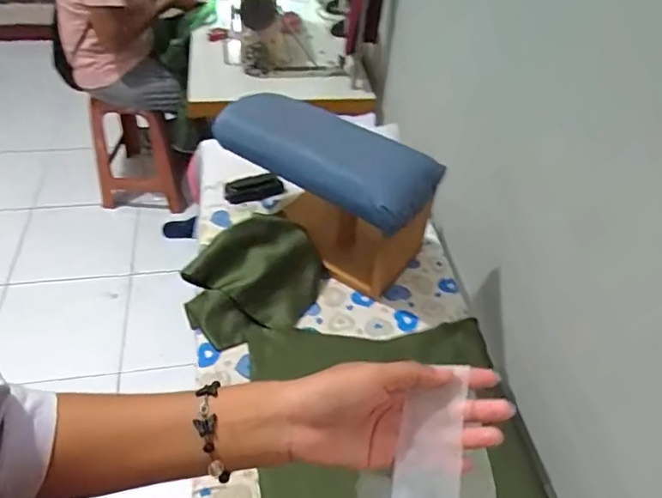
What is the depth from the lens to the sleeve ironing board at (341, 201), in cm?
80.4
